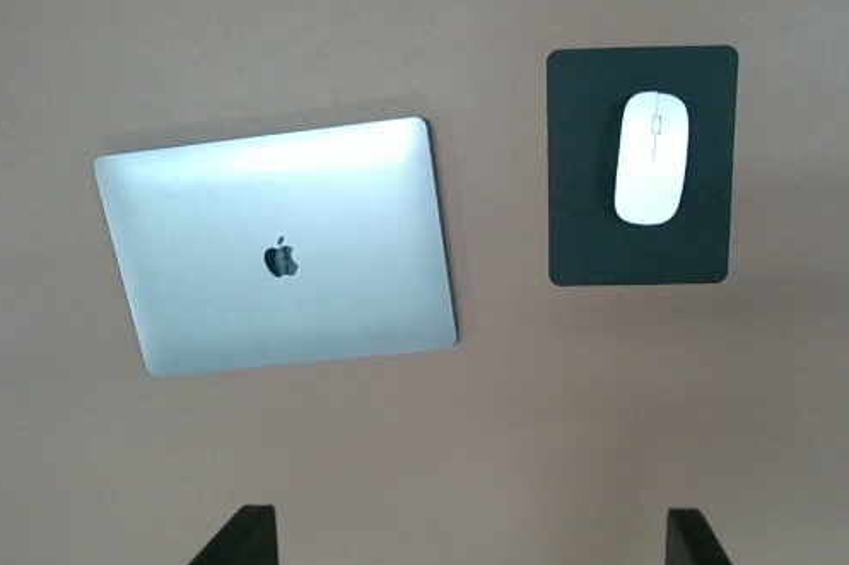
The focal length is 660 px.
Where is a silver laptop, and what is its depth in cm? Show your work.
Pixel: (281, 250)
Opposite edges: (122, 270), (441, 231)
Apparent size = sqrt((441 - 122)^2 + (270 - 231)^2) = 321 px
True size ≈ 30.5 cm
Distance from the camera = focal length * true size / apparent size = 660 * 30.5 / 321 = 62.7 cm
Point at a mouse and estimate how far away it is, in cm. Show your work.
Pixel: (653, 149)
Opposite edges: (646, 223), (658, 91)
Apparent size = sqrt((658 - 646)^2 + (223 - 91)^2) = 133 px
True size ≈ 11.2 cm
Distance from the camera = focal length * true size / apparent size = 660 * 11.2 / 133 = 55.6 cm
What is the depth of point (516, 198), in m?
0.601
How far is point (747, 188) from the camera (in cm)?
59.5
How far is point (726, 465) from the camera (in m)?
0.660
